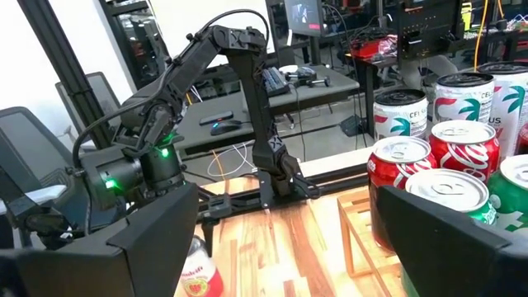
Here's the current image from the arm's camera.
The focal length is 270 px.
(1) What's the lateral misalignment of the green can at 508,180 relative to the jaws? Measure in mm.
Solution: 172 mm to the right.
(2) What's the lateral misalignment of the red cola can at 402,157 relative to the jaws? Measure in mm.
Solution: 118 mm to the right.
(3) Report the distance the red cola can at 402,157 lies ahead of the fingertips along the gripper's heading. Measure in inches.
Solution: 5.6 in.
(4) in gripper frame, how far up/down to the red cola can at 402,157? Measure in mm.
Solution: 43 mm down.
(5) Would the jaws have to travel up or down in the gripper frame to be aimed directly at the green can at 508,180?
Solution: Down.
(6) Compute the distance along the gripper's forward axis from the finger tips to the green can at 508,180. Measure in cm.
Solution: 8.5 cm.
